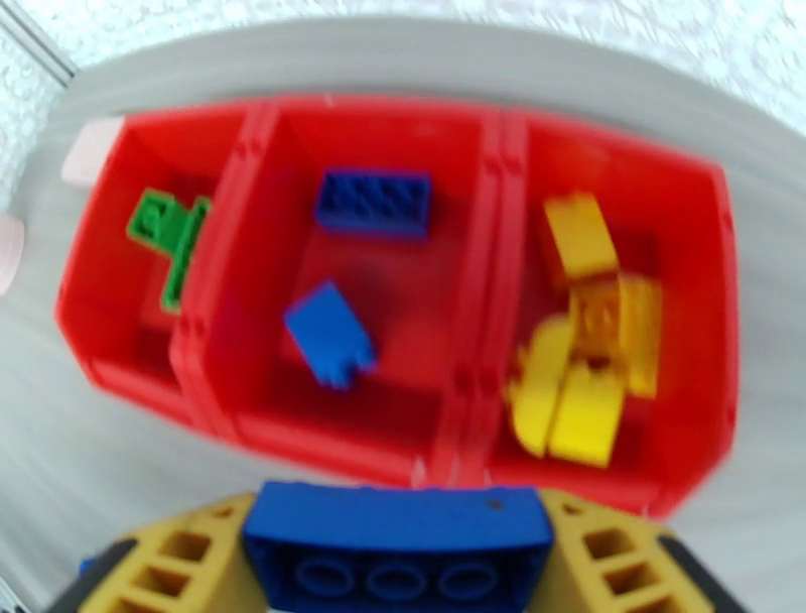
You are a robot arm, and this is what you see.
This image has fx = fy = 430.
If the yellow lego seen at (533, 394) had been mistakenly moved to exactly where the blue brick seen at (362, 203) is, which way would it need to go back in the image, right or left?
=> right
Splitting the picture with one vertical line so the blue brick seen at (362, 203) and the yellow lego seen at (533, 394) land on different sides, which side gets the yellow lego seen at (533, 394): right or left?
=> right
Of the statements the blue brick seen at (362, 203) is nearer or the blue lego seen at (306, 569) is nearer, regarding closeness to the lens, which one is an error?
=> the blue brick is nearer
